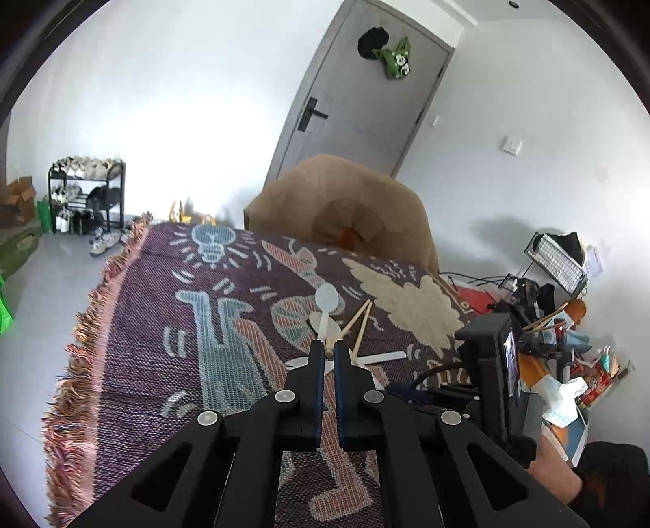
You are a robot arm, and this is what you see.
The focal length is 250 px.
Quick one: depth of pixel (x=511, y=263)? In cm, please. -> about 86.8 centimeters
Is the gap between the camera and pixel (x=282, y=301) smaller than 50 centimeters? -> yes
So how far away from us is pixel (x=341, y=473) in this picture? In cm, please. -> about 17.6 centimeters
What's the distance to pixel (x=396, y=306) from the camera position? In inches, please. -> about 17.0 inches
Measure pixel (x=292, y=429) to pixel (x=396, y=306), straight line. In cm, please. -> about 39.0 centimeters
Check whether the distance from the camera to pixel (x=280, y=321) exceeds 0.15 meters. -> yes
